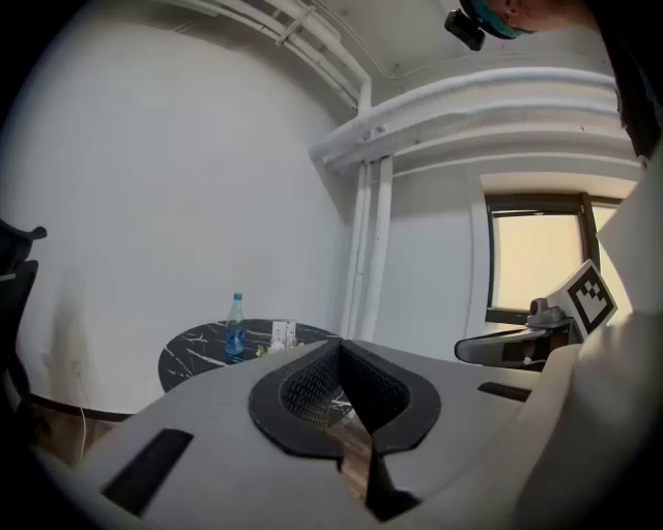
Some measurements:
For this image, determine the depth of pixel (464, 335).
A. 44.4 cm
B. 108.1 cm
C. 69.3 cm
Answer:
C
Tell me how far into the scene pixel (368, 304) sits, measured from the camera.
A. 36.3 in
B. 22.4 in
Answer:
A
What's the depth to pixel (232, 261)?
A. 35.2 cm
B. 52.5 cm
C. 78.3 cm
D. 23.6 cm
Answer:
C
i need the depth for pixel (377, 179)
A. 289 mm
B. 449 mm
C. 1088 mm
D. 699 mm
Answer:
C
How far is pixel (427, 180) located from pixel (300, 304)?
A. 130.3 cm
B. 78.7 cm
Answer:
A
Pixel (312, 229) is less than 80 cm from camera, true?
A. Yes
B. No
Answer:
B
